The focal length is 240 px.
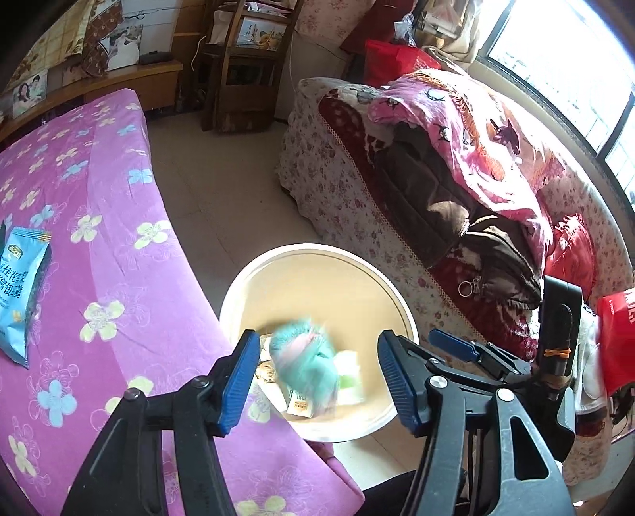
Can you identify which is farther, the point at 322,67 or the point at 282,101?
the point at 282,101

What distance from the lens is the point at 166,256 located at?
0.179 meters

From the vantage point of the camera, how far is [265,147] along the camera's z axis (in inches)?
45.53

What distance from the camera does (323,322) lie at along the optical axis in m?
0.490

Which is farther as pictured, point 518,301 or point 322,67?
point 322,67

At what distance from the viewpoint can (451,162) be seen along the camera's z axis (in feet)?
1.446

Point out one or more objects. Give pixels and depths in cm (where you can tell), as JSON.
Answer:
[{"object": "round cream trash bin", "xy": [401, 301], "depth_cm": 34.8}, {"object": "purple flowered cover", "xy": [79, 254]}, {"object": "blue snack bag", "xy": [22, 286]}, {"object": "green cloth", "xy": [305, 363]}]

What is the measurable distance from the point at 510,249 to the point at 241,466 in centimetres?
58.3

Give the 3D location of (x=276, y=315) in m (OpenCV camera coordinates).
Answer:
(-0.075, 0.080, 0.449)

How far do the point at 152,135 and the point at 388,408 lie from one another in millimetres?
1517

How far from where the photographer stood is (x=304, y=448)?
0.445 feet

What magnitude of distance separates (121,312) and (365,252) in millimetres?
638

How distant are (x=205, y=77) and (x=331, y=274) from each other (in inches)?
60.07

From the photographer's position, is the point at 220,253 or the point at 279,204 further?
the point at 279,204

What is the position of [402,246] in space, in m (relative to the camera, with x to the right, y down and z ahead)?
(0.208, -0.063, 0.568)

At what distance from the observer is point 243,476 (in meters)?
0.109

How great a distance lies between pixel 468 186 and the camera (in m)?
0.453

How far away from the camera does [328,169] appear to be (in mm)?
692
